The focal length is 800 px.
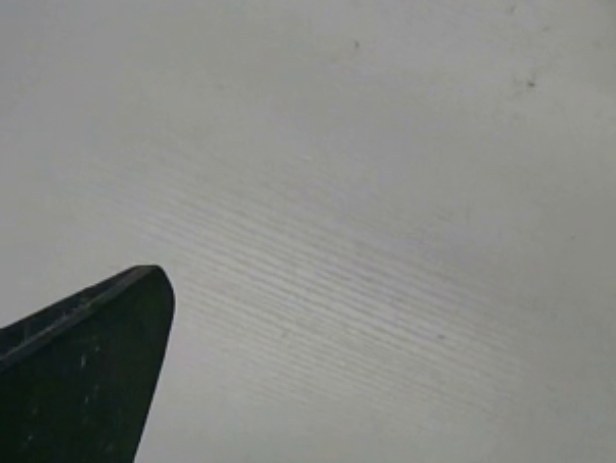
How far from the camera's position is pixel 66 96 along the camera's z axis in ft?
1.329

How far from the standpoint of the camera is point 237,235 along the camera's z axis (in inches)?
15.37

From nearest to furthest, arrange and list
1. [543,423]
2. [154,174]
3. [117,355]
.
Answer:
[117,355] < [543,423] < [154,174]

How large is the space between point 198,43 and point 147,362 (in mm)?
290

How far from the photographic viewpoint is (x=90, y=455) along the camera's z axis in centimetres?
12.6

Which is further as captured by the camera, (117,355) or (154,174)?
(154,174)

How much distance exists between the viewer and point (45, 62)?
409 mm

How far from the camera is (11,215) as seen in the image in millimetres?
393

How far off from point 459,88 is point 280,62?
93 millimetres

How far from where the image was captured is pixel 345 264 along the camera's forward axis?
0.388 m

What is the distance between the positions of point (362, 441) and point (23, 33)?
257 millimetres

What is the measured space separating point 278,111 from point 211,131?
1.35 inches

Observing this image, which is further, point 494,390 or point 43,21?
point 43,21

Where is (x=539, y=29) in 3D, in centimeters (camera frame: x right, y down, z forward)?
(12.5, -10.9, 41.4)

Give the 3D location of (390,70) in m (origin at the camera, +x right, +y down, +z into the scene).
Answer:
(0.043, -0.083, 0.408)

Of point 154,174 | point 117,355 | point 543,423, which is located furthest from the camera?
point 154,174

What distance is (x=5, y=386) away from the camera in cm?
10.2

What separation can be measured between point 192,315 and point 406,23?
18.4 centimetres

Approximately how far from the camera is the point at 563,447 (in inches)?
14.54

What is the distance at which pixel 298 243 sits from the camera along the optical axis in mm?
390

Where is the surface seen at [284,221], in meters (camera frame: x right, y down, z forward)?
(-0.010, -0.005, 0.392)

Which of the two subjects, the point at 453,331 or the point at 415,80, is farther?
the point at 415,80
